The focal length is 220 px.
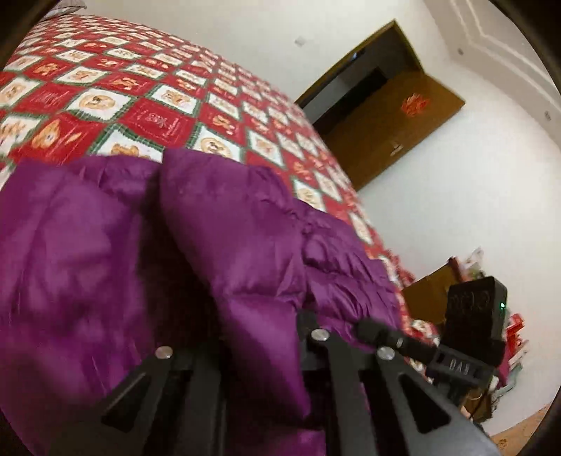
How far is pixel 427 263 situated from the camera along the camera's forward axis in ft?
4.57

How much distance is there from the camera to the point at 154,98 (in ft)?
0.68

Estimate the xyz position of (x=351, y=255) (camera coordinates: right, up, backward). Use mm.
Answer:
(80, -16, -219)

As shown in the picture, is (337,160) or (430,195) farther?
(337,160)

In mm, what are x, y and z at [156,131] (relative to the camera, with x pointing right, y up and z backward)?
(-125, 114, -180)

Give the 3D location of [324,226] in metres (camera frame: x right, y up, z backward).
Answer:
(0.052, 0.015, -0.225)

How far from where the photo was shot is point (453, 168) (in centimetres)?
129.6

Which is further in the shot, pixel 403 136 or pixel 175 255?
pixel 403 136

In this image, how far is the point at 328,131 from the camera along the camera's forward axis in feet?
7.77

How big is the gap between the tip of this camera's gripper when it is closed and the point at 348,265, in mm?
111

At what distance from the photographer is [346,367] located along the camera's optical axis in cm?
5.8

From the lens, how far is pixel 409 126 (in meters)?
1.58

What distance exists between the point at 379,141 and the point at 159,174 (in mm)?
2255

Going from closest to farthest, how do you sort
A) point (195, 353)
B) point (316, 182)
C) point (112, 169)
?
point (195, 353) → point (112, 169) → point (316, 182)

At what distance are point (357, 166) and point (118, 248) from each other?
225.8cm

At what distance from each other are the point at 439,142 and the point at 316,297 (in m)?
2.15

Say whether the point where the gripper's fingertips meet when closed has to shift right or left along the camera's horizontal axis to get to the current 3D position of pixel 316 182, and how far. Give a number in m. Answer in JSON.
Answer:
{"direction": "right", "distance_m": 0.077}

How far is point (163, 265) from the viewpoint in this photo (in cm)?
10.5

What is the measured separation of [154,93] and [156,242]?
0.25m

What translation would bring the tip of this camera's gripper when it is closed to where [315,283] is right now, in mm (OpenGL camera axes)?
(32, 0, -36)

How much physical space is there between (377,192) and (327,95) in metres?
2.34

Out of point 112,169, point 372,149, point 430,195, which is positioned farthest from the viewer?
point 372,149

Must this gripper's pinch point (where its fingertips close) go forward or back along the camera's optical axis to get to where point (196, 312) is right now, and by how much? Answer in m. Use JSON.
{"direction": "back", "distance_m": 0.025}

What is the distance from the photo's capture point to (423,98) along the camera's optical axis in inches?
56.25

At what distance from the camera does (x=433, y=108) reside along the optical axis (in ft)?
4.48

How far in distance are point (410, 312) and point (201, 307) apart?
4.058ft

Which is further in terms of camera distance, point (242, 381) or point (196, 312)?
point (196, 312)
